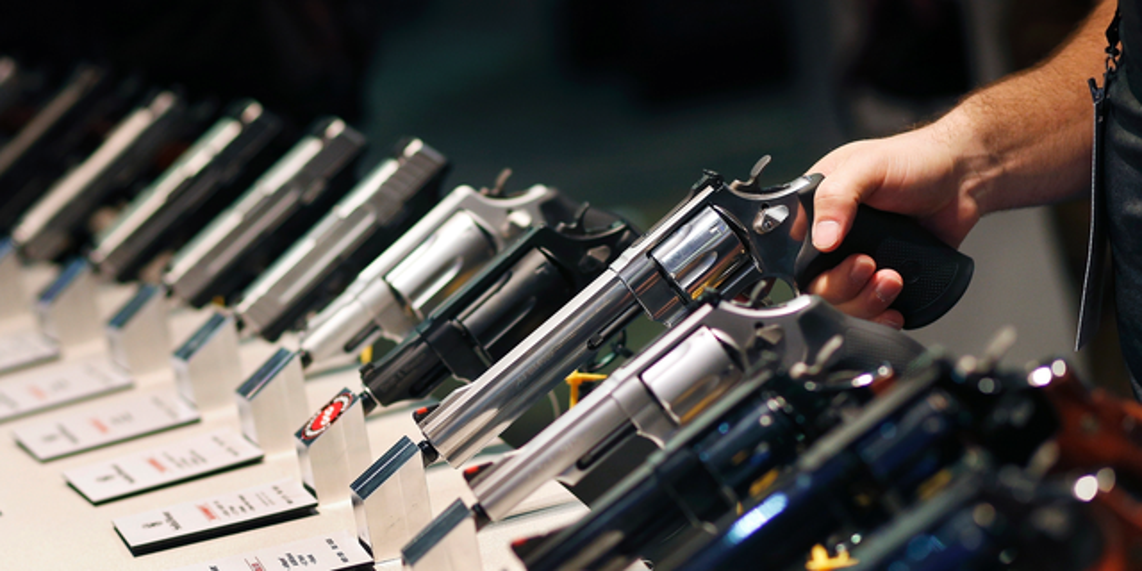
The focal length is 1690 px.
[request] farther from camera: the spot at 154,336 than the revolver @ 682,275? (Y/N)
[reply] Y
[request] Which has more distance from the camera: the black rubber grip @ 898,254 or the spot at 361,300?
[reply] the spot at 361,300
[request] hey which is further back, the white price tag @ 215,516 or the spot at 245,264
[reply] the spot at 245,264
